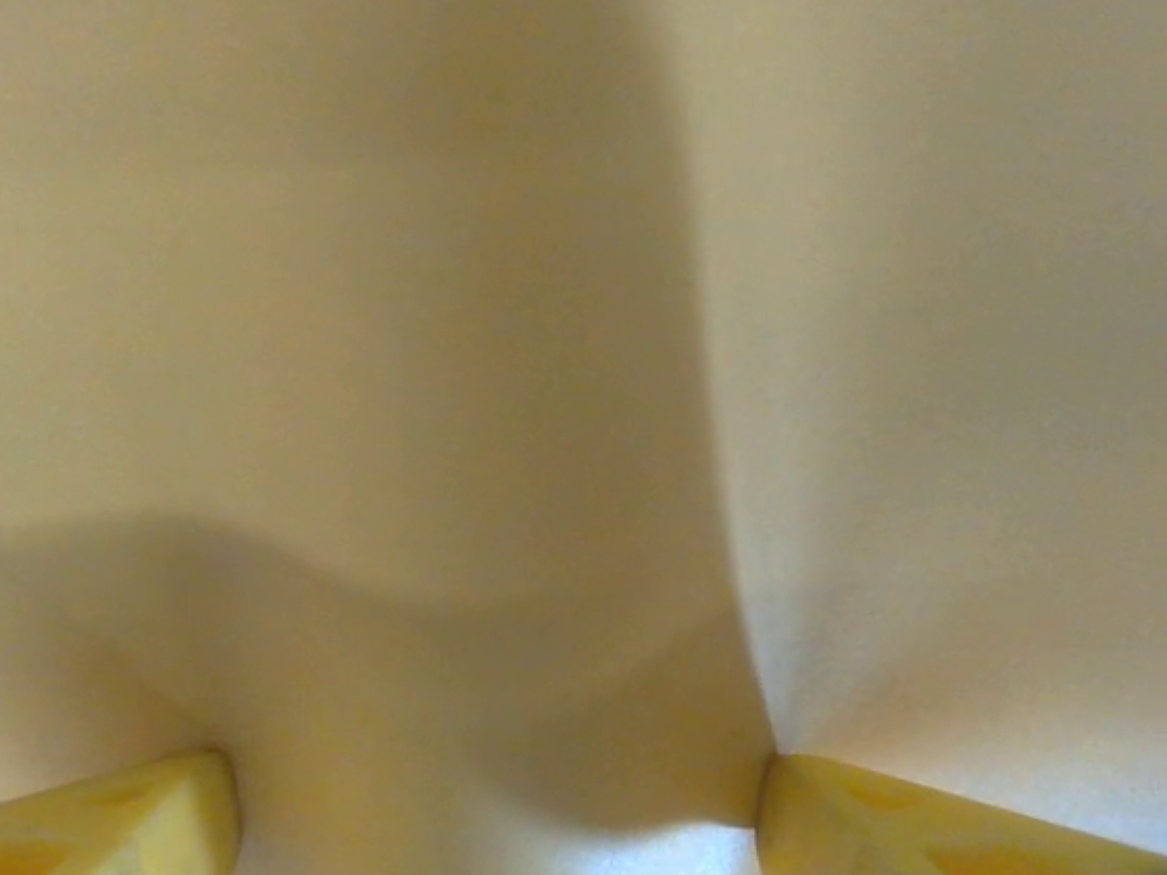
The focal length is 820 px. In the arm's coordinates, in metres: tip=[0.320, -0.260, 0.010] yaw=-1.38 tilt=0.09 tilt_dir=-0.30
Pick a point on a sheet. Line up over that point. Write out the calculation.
Sheet: at (465, 361)
Spot straight below the gripper: (497, 791)
Error right in the picture ≈ -0.003 m
Error up in the picture ≈ 0.051 m
Picture right, in the arm's axes = (cos(yaw), sin(yaw)) = (cos(-1.38), sin(-1.38)) = (0.190, -0.982)
Picture up, in the arm's axes = (-sin(yaw), cos(yaw)) = (0.982, 0.190)
Move = error right × picture right + error up × picture up = -0.003 × (0.190, -0.982) + 0.051 × (0.982, 0.190) = (0.050, 0.013) m
New position = tip + move = (0.320, -0.260) + (0.050, 0.013) = (0.370, -0.247) m
Distance to move = √(0.050² + 0.013²) = 0.052 m
Lined up before the move (within 0.02 m)? 0.052 ≥ 0.02, so no
